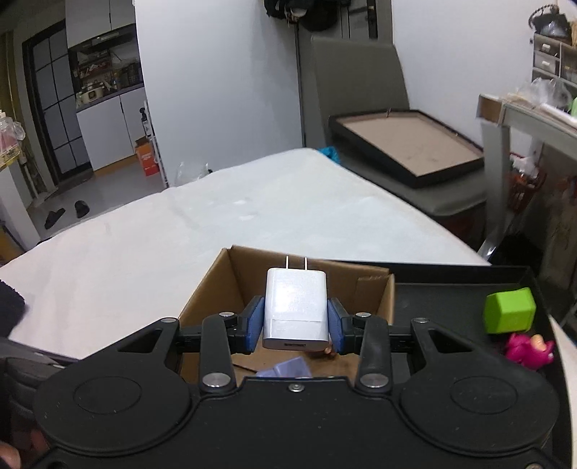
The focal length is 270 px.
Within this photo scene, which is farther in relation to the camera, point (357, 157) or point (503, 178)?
point (357, 157)

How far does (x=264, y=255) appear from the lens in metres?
0.24

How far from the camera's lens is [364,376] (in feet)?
0.19

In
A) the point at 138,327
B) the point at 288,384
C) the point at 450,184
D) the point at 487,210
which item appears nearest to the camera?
the point at 288,384

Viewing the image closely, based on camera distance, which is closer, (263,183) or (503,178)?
(503,178)

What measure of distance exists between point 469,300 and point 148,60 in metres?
1.58

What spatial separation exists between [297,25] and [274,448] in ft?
5.73

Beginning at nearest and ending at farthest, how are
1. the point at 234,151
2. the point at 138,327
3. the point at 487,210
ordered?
1. the point at 138,327
2. the point at 487,210
3. the point at 234,151

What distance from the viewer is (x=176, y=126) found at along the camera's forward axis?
1282 mm

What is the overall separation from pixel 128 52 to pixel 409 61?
107.37 inches

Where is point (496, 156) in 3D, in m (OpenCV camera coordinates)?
(0.320, -0.131, 0.330)

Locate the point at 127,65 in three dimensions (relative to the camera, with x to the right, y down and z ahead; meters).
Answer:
(-1.697, -1.730, 1.882)

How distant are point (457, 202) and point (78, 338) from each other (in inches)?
29.21

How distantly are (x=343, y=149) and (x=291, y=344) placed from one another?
682 mm

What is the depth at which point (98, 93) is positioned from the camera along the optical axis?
67.59 inches

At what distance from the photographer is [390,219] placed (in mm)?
426

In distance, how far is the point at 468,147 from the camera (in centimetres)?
70.8

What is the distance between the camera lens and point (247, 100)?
1389mm

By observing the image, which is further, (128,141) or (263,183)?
(128,141)

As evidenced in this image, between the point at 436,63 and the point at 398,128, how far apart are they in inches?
11.94

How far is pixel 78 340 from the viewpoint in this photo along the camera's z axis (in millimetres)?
267

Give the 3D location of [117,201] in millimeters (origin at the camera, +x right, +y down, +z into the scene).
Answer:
(-1294, -263, 1617)

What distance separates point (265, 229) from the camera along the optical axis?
440 mm
